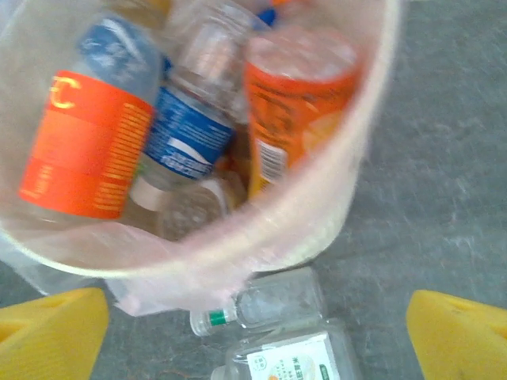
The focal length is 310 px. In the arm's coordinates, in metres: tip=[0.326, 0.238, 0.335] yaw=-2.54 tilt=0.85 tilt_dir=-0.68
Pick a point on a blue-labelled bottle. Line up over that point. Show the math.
Blue-labelled bottle: at (187, 134)
Where the gripper would land: (336, 301)
Error right in the image ≈ -0.073 m
Error up in the image ≈ 0.108 m
Image right, in the arm's axes = (cos(yaw), sin(yaw)) = (cos(-2.54), sin(-2.54)) = (-0.824, -0.566)
Image up, in the arm's axes = (-sin(yaw), cos(yaw)) = (0.566, -0.824)
Move = error right × image right + error up × image up = -0.073 × (-0.824, -0.566) + 0.108 × (0.566, -0.824) = (0.121, -0.048) m
Goal = tip + move = (0.326, 0.238) + (0.121, -0.048) = (0.447, 0.190) m
Distance to move = √(0.121² + (-0.048)²) = 0.130 m
Lined up already (within 0.02 m)? 0.130 ≥ 0.02, so no
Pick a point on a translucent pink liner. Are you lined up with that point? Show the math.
Translucent pink liner: at (238, 261)
Where the gripper would land: (336, 301)
Error right in the image ≈ -0.021 m
Error up in the image ≈ 0.018 m
Image right, in the arm's axes = (cos(yaw), sin(yaw)) = (cos(-2.54), sin(-2.54)) = (-0.824, -0.566)
Image up, in the arm's axes = (-sin(yaw), cos(yaw)) = (0.566, -0.824)
Move = error right × image right + error up × image up = -0.021 × (-0.824, -0.566) + 0.018 × (0.566, -0.824) = (0.027, -0.003) m
Goal = tip + move = (0.326, 0.238) + (0.027, -0.003) = (0.353, 0.235) m
Distance to move = √(0.027² + (-0.003)²) = 0.027 m
Lined up (within 0.02 m)? 0.027 ≥ 0.02, so no
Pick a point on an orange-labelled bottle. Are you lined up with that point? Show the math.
Orange-labelled bottle: at (82, 142)
Where the gripper would land: (336, 301)
Error right in the image ≈ -0.109 m
Error up in the image ≈ 0.083 m
Image right, in the arm's axes = (cos(yaw), sin(yaw)) = (cos(-2.54), sin(-2.54)) = (-0.824, -0.566)
Image up, in the arm's axes = (-sin(yaw), cos(yaw)) = (0.566, -0.824)
Move = error right × image right + error up × image up = -0.109 × (-0.824, -0.566) + 0.083 × (0.566, -0.824) = (0.137, -0.007) m
Goal = tip + move = (0.326, 0.238) + (0.137, -0.007) = (0.463, 0.231) m
Distance to move = √(0.137² + (-0.007)²) = 0.137 m
Lined up (within 0.02 m)? 0.137 ≥ 0.02, so no
